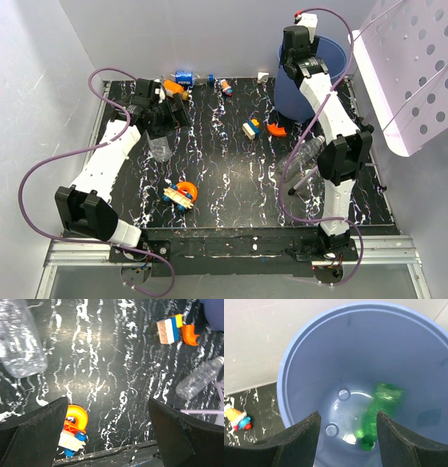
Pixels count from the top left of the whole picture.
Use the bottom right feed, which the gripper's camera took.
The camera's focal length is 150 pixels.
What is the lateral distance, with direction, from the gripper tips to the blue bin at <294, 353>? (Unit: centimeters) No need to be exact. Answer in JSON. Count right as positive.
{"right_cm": -7}
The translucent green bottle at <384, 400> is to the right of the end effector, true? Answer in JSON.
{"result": true}
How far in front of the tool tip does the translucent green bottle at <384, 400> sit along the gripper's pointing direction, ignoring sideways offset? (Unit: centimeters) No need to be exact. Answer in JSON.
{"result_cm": 14}
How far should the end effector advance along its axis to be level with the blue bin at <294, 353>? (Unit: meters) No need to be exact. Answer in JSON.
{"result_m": 0.08}
